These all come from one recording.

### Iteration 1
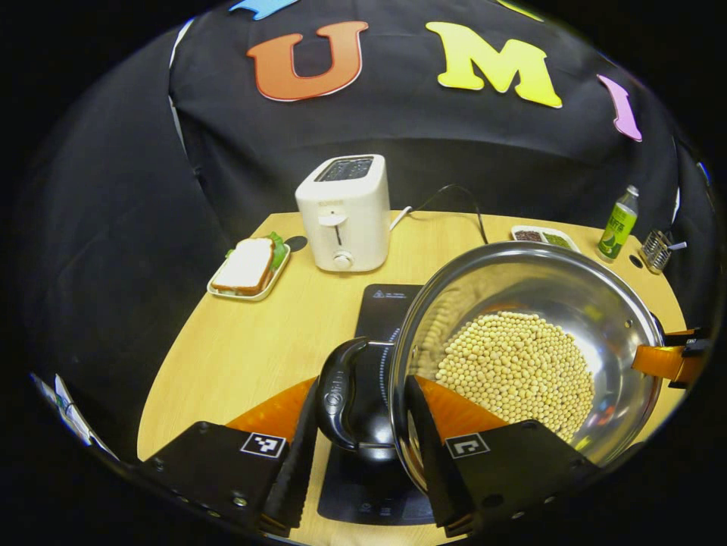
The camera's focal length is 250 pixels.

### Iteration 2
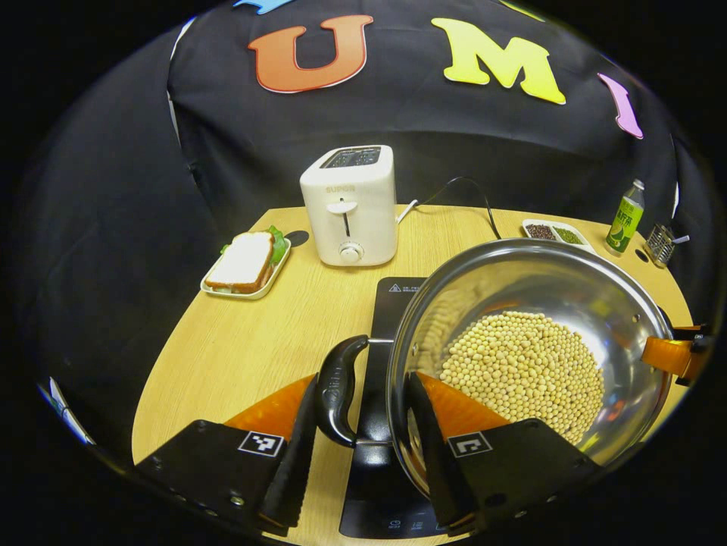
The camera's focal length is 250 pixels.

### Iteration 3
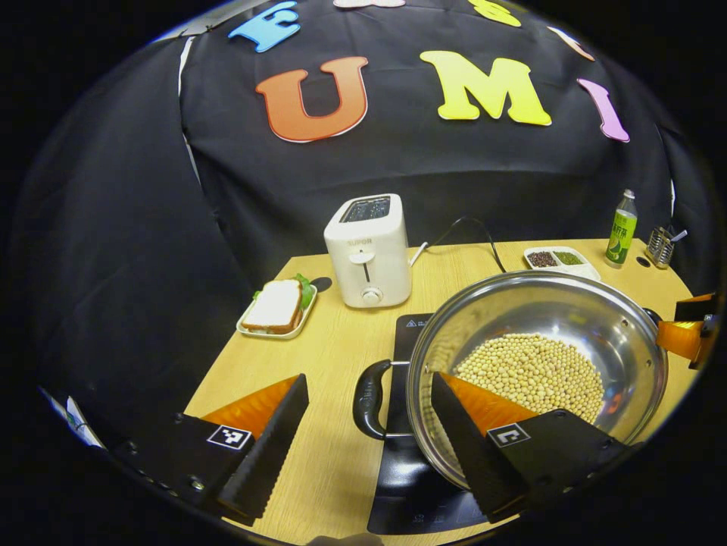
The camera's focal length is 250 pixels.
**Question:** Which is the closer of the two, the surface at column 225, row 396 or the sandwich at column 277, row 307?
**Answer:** surface at column 225, row 396

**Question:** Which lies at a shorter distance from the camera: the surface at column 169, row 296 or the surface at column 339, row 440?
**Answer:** surface at column 339, row 440

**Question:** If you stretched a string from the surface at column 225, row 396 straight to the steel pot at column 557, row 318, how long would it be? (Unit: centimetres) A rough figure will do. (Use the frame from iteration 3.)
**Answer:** 45

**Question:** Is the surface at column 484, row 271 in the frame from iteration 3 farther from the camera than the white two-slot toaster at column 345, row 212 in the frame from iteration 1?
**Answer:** yes

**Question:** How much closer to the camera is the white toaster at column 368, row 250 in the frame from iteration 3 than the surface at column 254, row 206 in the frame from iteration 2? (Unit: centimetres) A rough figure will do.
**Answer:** 25

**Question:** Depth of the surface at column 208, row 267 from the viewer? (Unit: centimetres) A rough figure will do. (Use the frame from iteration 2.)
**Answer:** 61

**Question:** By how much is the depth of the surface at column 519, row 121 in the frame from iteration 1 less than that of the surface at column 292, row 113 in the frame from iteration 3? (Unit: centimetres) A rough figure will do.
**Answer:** 9

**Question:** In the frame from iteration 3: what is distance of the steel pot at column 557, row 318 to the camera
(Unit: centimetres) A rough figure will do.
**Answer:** 20

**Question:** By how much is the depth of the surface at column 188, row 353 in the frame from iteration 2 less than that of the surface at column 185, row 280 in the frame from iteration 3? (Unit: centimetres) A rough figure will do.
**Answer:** 28

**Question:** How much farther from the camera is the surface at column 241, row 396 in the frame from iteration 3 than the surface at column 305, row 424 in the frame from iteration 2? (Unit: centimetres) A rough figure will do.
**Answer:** 18

